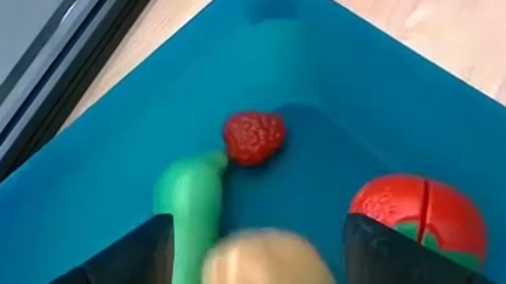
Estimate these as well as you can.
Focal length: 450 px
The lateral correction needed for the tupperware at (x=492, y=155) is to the right.
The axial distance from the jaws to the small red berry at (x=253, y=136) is 8 cm.
